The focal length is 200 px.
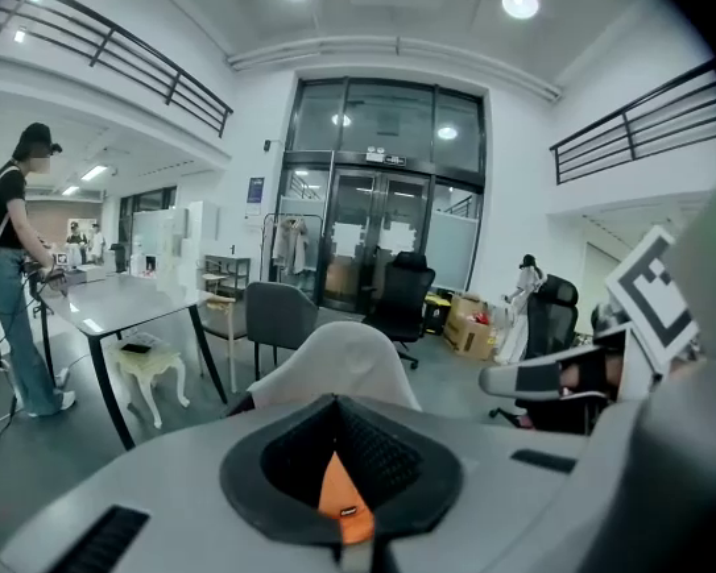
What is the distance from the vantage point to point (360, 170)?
3168mm

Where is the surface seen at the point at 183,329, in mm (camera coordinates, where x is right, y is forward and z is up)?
(-1919, 1696, -469)

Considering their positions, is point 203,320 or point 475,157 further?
point 475,157

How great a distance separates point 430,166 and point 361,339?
3.454m

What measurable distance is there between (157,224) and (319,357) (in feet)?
15.014

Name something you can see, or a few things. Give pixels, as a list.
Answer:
- orange bag [342,488]

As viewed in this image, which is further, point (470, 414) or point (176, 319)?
point (176, 319)

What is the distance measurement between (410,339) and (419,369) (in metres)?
0.592

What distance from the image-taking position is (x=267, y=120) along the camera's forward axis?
280.9 centimetres

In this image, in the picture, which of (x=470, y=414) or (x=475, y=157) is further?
(x=475, y=157)

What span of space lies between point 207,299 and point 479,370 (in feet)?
8.841

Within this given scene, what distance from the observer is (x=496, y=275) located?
2.865 m

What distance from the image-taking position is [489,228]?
2816 mm

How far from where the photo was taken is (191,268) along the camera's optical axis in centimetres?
271.5

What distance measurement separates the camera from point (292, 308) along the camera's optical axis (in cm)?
99.2

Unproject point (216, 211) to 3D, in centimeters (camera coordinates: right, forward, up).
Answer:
(-253.6, 301.9, 142.9)

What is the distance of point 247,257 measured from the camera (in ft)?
10.045

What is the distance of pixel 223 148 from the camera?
268.9cm
